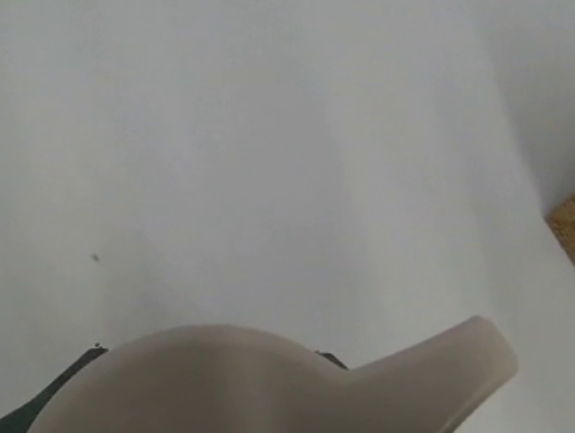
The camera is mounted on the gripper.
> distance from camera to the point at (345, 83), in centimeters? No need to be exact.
Approximately 33 centimeters.
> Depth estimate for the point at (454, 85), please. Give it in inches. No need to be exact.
Maybe 14 inches.
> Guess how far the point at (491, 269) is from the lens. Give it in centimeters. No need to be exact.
31 centimeters, roughly.
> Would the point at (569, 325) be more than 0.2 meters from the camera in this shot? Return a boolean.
True
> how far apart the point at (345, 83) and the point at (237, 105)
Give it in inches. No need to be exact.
It comes to 2 inches.
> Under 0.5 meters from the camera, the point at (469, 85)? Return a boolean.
True
